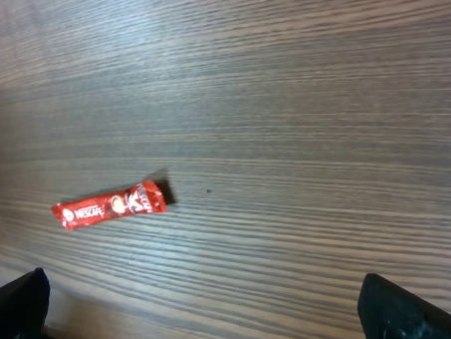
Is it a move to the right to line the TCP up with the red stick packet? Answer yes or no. No.
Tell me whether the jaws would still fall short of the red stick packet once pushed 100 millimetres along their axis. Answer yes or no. Yes.
